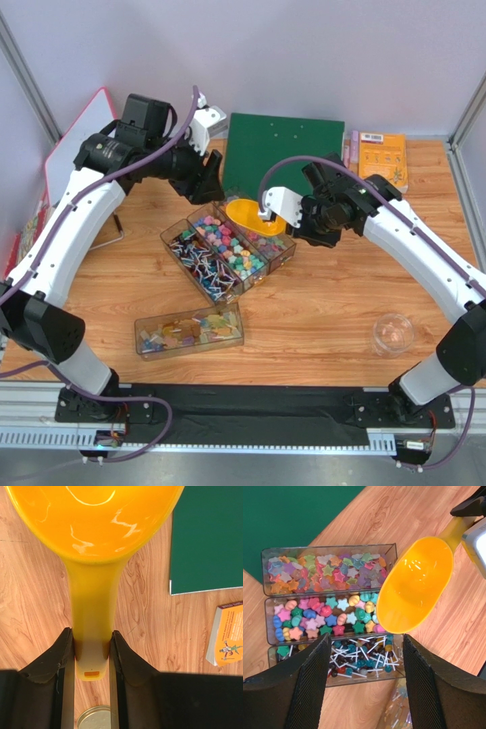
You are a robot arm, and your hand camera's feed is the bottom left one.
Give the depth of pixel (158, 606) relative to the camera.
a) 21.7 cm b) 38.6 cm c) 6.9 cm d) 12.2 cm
b)

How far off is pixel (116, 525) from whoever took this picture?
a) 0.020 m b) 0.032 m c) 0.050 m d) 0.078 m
d)

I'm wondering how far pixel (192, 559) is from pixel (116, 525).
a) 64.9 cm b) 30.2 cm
b)

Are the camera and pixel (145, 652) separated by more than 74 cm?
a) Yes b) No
b)

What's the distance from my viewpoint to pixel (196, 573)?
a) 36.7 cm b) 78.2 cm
a)

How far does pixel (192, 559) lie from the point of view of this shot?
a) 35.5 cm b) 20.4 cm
a)

